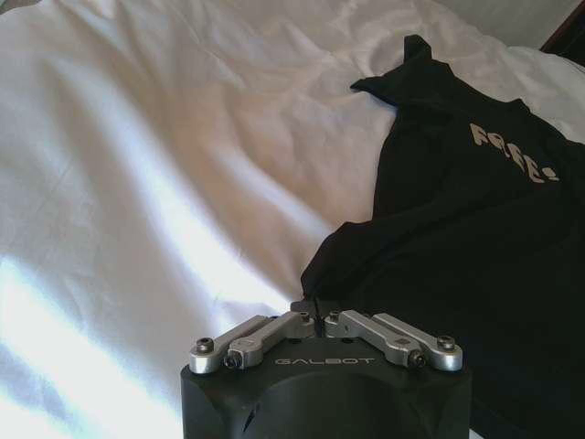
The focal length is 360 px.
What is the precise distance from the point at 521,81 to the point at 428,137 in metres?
0.833

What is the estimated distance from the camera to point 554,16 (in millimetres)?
2996

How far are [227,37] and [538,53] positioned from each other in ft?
5.266

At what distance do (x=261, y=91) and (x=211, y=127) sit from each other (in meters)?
0.111

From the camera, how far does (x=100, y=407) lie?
17.7 cm

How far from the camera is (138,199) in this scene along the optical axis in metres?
0.221

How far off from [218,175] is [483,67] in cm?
91.7

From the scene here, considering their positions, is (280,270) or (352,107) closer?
(280,270)

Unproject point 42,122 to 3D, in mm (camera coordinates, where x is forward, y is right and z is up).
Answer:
(205, -144, 58)

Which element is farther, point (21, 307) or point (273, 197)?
point (273, 197)

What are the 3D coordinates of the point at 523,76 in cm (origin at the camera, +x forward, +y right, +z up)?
(106.7, 68.4, 44.1)

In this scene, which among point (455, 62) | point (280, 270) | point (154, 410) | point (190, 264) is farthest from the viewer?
point (455, 62)

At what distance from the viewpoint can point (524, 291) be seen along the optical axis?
0.350 meters

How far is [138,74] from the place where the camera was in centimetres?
29.2

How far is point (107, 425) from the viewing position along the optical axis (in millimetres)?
178

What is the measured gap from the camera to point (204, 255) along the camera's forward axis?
0.227m

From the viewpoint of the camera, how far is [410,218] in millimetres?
322
